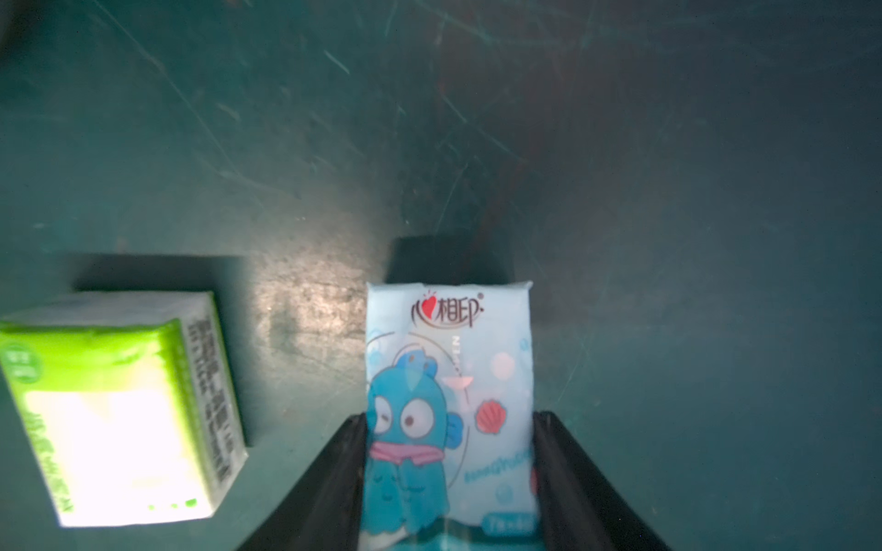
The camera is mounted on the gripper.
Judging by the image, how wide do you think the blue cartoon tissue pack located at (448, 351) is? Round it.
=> Probably around 0.05 metres.
